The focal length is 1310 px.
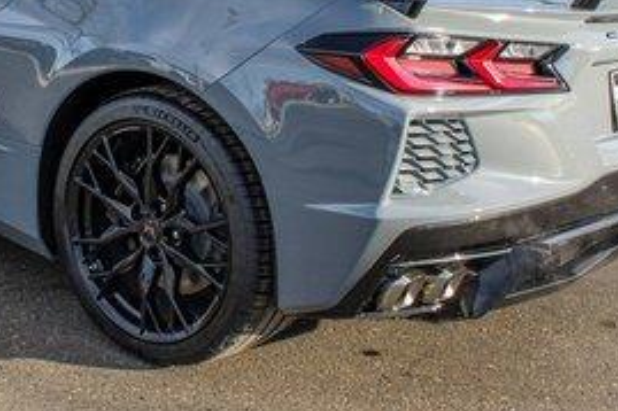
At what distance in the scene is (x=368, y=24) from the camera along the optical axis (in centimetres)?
331

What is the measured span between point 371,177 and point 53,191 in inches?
45.7

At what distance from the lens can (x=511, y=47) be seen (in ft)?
11.3

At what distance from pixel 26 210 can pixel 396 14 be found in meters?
1.40

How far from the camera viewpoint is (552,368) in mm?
4034

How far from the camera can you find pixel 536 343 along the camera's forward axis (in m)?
4.21

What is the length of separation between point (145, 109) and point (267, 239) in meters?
0.52

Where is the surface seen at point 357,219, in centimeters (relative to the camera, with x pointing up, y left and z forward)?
(-3, -12, 329)

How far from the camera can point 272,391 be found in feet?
12.2

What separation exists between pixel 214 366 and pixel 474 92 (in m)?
1.13

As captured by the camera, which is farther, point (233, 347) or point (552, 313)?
point (552, 313)

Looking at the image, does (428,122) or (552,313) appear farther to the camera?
(552,313)

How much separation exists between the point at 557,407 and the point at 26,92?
1.79 meters

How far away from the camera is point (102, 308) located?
153 inches

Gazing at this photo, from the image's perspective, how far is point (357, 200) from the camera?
330 cm

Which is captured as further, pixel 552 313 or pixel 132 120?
pixel 552 313

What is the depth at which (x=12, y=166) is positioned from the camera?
4017 millimetres

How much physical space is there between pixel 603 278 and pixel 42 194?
2.08 metres

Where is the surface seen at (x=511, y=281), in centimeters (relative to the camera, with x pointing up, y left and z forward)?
(-19, -51, 345)

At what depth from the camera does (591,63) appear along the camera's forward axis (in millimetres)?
3630

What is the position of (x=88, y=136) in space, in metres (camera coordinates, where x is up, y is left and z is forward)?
(0.20, 0.65, 3.80)
